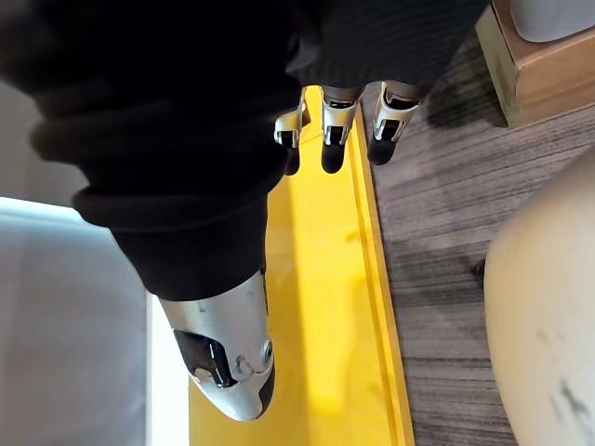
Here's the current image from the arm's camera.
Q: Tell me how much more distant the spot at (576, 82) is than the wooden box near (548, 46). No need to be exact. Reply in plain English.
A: By about 67 millimetres.
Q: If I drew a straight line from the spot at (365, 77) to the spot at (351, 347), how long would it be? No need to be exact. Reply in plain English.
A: approx 439 millimetres
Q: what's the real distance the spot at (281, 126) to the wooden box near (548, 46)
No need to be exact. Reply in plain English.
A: Around 448 millimetres.
